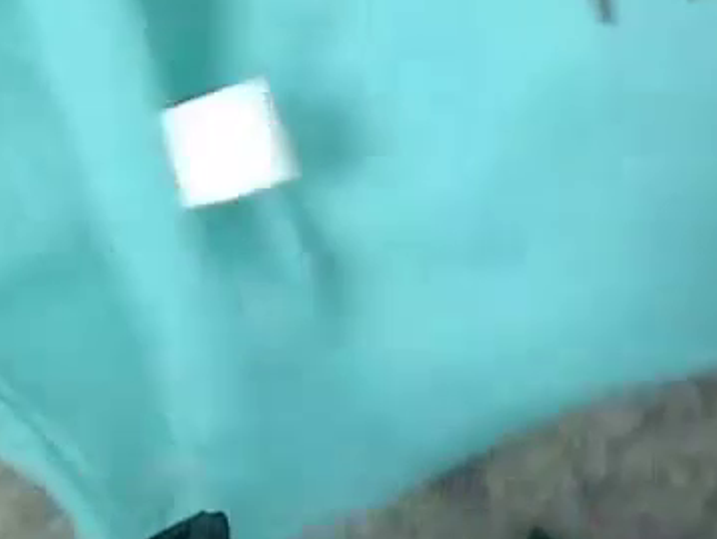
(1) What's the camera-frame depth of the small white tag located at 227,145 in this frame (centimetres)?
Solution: 16.8 cm.
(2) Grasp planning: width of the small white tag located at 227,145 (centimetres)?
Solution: 2.1 cm.
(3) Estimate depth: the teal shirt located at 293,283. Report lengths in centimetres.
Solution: 18.2 cm.
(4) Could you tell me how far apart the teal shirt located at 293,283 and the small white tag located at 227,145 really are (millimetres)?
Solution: 31 mm.
